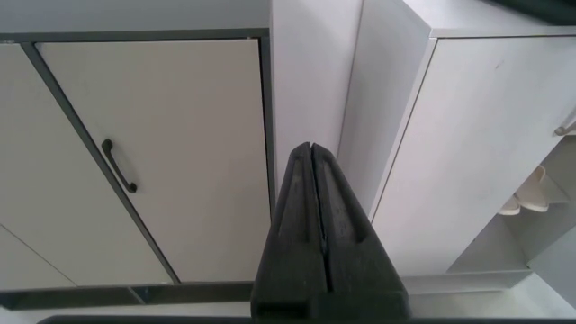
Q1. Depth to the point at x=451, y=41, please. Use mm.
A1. 299 mm

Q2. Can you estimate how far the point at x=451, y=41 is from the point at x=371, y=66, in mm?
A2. 200 mm

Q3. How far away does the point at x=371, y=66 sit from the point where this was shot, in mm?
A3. 493 mm

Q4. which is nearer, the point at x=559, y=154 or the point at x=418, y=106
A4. The point at x=418, y=106

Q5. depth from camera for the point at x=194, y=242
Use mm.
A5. 589 mm

